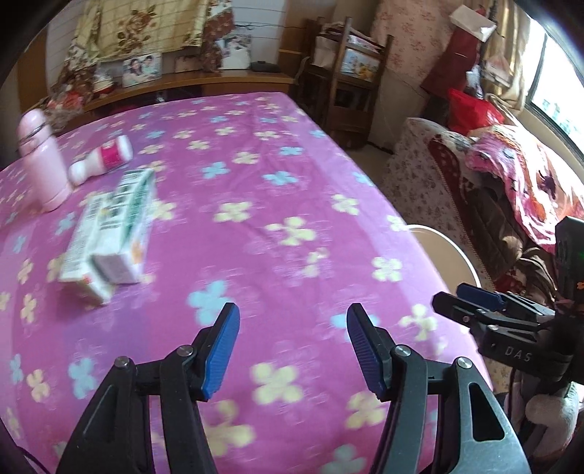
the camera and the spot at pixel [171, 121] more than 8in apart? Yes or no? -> Yes
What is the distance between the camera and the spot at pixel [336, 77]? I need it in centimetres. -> 100.5cm
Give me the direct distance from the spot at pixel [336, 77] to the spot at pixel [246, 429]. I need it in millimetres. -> 1480mm
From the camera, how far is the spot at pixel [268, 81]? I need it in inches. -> 41.8in
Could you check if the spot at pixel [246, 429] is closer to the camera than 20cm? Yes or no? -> Yes
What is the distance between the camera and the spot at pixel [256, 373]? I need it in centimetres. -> 15.3cm
